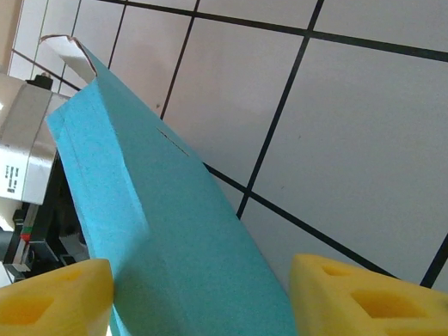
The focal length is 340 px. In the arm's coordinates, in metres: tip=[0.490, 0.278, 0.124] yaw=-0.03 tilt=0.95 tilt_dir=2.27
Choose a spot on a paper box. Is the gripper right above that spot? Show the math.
Paper box: at (198, 289)
Going straight down, the gripper lands at: (199, 274)
Gap right in the picture ≈ 0.005 m
Gap up in the picture ≈ -0.002 m
Picture right, in the arm's axes = (cos(yaw), sin(yaw)) = (cos(-0.03), sin(-0.03)) = (1.000, -0.030)
Picture up, in the arm's axes = (-sin(yaw), cos(yaw)) = (0.030, 1.000)
Move = gap right × picture right + gap up × picture up = 0.005 × (1.000, -0.030) + (-0.002) × (0.030, 1.000) = (0.005, -0.002) m
Goal = tip + move = (0.490, 0.278) + (0.005, -0.002) = (0.495, 0.276) m
Distance to move = √(0.005² + (-0.002)²) = 0.005 m
Lined up (within 0.02 m)? 0.005 < 0.02, so yes
